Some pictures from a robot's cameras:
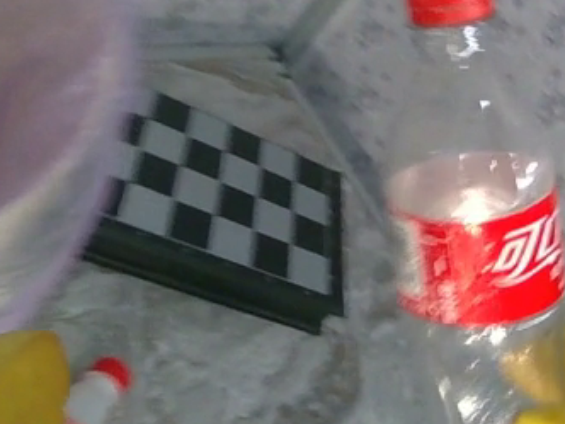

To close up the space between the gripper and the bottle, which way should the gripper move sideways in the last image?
Right.

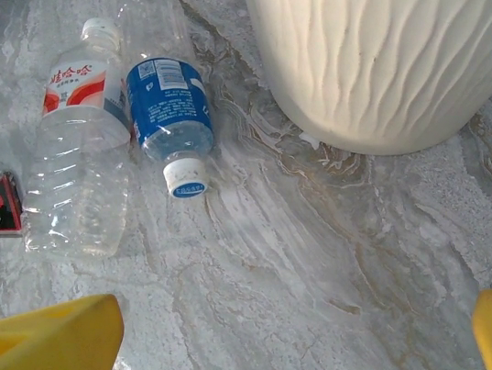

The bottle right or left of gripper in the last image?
Left.

